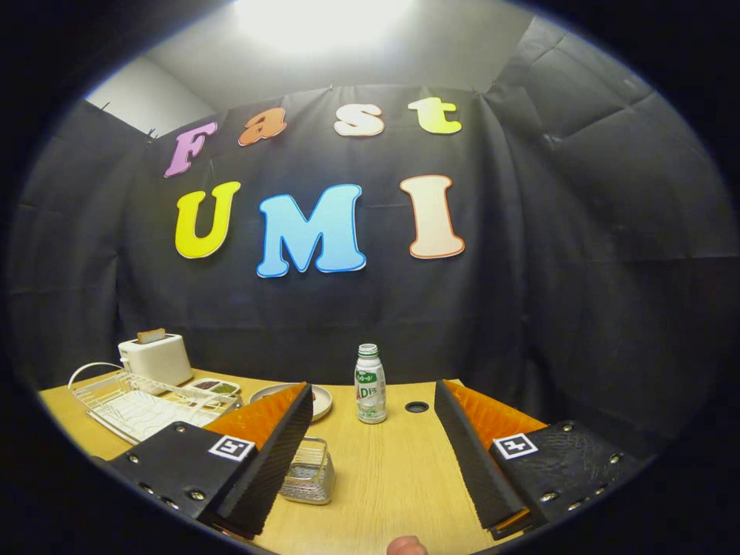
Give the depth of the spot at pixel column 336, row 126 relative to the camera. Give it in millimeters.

787 millimeters

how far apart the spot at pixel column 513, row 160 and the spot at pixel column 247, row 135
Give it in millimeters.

1039 millimeters

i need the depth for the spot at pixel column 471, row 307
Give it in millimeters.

694 millimeters

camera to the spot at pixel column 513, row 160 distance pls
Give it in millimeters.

683 millimeters

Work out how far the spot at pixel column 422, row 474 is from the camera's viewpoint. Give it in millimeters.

265 millimeters

